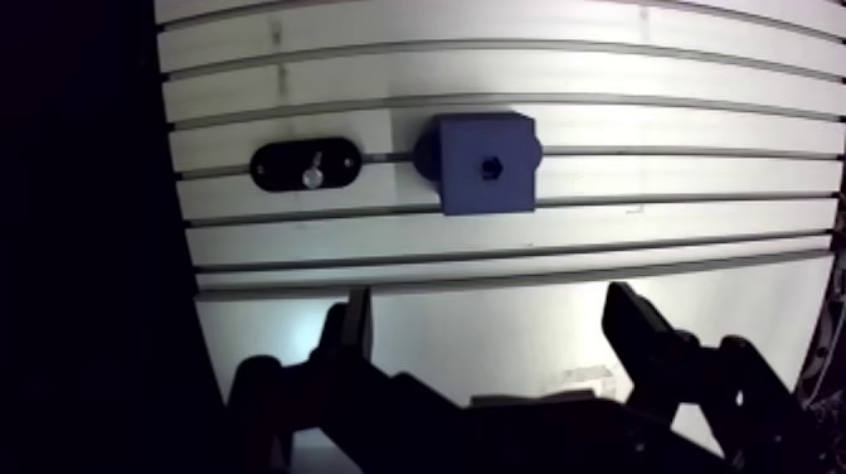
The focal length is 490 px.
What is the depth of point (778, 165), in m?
0.431
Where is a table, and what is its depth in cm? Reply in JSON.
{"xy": [628, 77], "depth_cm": 40.7}
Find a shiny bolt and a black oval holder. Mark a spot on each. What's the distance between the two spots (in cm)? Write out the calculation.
Shiny bolt: at (311, 175), depth: about 38.7 cm
Black oval holder: at (344, 161), depth: about 42.8 cm
Difference across the image: about 2.8 cm
Depth difference = 42.8 - 38.7 = 4.1 cm
Total distance = sqrt(difference across the image^2 + depth difference^2) = sqrt(2.8^2 + 4.1^2) = 5.0 cm
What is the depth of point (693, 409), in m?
0.530
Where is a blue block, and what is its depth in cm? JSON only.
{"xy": [479, 196], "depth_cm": 37.6}
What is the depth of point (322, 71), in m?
0.409
